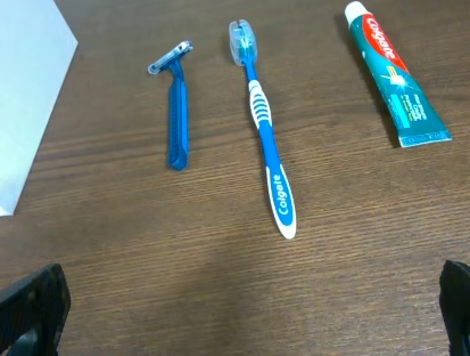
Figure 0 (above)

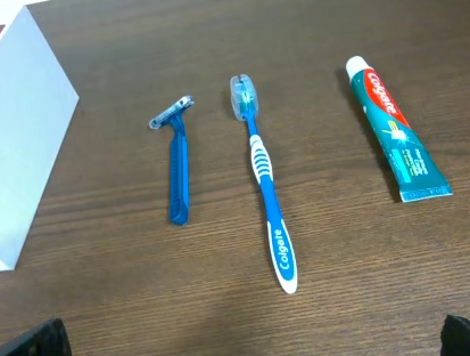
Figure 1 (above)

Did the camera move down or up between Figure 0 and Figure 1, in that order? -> up
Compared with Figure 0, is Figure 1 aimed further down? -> no
